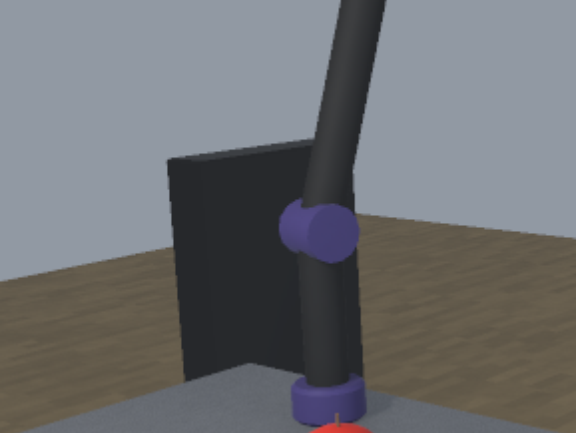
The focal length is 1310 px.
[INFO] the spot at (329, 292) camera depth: 119.3 centimeters.
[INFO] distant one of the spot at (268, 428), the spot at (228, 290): The spot at (228, 290).
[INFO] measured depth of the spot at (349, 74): 117.7 centimeters.
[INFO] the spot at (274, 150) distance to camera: 227.8 centimeters.
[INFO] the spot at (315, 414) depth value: 119.8 centimeters.
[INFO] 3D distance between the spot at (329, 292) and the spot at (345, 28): 23.6 centimeters.
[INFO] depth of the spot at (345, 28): 117.9 centimeters.
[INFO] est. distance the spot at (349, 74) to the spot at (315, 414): 30.7 centimeters.
